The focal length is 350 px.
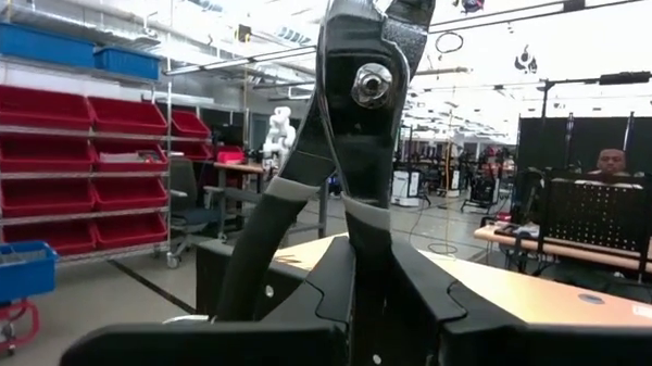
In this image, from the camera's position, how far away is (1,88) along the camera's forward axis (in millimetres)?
2570

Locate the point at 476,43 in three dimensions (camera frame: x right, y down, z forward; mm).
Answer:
(1904, -1758, 4401)

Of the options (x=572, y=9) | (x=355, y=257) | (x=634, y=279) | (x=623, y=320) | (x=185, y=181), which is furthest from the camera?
(x=185, y=181)

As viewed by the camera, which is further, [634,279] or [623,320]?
[634,279]

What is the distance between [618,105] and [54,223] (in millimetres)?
5363

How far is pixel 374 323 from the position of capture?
4.07 inches

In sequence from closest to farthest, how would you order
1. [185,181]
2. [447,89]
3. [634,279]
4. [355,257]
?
[355,257]
[634,279]
[185,181]
[447,89]

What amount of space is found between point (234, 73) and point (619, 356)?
5.626 meters

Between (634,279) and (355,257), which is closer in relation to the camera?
(355,257)

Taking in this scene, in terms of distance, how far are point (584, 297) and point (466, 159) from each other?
13.632ft

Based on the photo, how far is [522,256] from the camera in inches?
79.73

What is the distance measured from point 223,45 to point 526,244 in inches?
172.35

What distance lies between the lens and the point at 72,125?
8.982 ft

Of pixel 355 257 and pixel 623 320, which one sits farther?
pixel 623 320

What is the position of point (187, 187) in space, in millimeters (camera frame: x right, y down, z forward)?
(-1386, 44, 3535)

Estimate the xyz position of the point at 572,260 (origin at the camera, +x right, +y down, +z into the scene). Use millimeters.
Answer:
(1339, 419, 1859)

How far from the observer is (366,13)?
0.306ft

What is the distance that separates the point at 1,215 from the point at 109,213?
0.651 m

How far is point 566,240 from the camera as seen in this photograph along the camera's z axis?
1.851m

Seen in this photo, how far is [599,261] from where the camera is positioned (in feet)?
5.654

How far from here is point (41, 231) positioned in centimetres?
269.4

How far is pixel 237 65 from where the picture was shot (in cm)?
510.3

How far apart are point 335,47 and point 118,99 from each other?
3.522 meters
